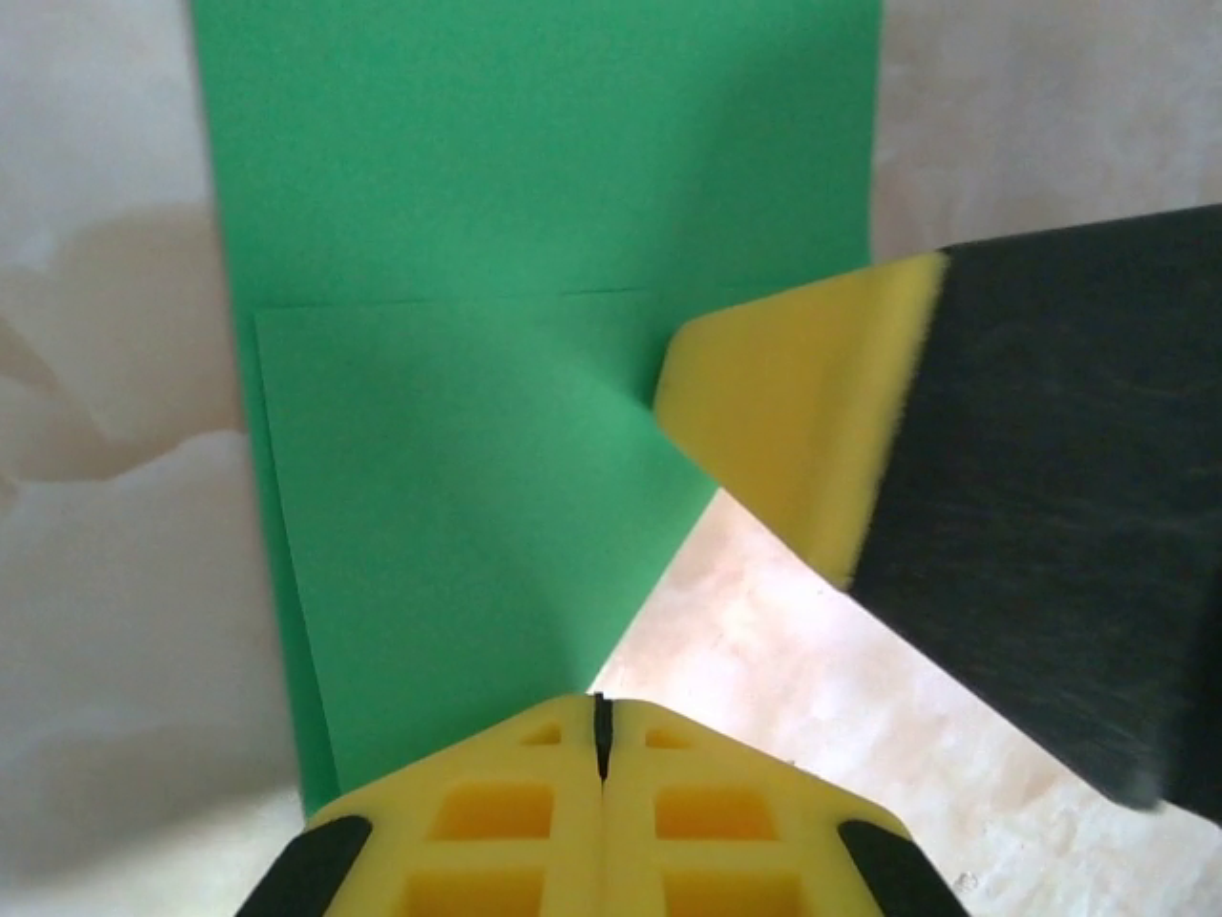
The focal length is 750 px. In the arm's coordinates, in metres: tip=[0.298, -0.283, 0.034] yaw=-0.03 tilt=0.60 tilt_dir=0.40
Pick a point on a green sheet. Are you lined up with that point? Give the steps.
Green sheet: at (430, 161)
Spot straight below the gripper: (538, 677)
Offset right in the picture ≈ -0.013 m
Offset up in the picture ≈ 0.069 m
Picture right, in the arm's axes = (cos(yaw), sin(yaw)) = (cos(-0.03), sin(-0.03)) = (1.000, -0.030)
Picture up, in the arm's axes = (-sin(yaw), cos(yaw)) = (0.030, 1.000)
Move = offset right × picture right + offset up × picture up = -0.013 × (1.000, -0.030) + 0.069 × (0.030, 1.000) = (-0.011, 0.069) m
Goal = tip + move = (0.298, -0.283) + (-0.011, 0.069) = (0.287, -0.214) m
Length of the move = √((-0.011)² + 0.069²) = 0.070 m
Lined up (within 0.02 m)? 0.070 ≥ 0.02, so no
